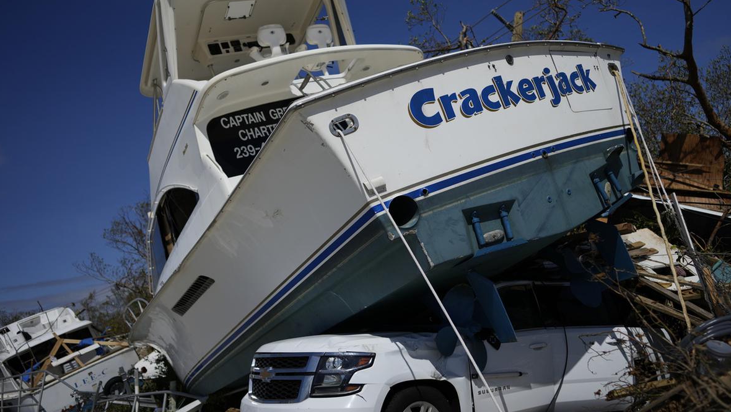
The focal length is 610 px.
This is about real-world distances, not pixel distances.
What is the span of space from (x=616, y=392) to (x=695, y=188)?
436cm

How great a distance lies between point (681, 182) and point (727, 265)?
183 centimetres

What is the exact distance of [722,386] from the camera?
289 cm

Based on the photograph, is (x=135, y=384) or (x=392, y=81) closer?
(x=392, y=81)

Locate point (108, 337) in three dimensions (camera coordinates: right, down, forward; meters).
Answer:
(-6.87, 3.53, 16.66)

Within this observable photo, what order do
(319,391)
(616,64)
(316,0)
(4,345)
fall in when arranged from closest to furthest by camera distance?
(319,391)
(616,64)
(316,0)
(4,345)

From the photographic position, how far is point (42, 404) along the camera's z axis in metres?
12.7

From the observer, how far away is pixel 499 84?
505 centimetres

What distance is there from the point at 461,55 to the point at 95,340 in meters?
14.2

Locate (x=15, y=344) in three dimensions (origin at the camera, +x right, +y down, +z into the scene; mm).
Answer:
(-8702, 3428, 15572)

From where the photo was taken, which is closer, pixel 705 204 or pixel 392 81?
pixel 392 81

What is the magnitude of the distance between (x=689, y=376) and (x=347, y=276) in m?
2.62

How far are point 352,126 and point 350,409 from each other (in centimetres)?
201

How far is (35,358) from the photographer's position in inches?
610

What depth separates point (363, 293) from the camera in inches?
197

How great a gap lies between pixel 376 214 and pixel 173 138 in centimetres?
379

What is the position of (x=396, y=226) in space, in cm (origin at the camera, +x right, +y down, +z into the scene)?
(23, 15, 443)

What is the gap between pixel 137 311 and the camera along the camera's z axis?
21.8 m

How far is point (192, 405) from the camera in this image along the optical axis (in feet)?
27.0

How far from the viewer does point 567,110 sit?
5395 mm

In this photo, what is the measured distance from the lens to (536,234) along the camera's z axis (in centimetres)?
500

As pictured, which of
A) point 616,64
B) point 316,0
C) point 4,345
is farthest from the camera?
point 4,345
